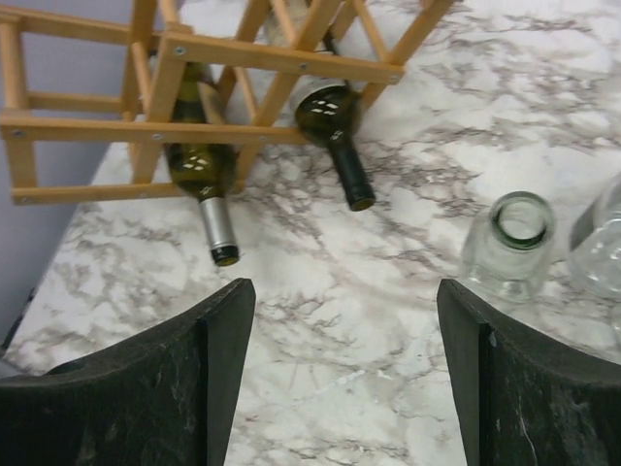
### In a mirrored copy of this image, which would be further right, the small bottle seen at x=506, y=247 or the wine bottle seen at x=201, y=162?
the wine bottle

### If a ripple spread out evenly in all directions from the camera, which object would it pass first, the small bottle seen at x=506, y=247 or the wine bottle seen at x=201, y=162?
the small bottle

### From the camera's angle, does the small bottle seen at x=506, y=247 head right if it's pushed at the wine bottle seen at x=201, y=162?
no

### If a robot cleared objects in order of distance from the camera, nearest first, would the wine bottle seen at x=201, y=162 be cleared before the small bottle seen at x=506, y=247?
no

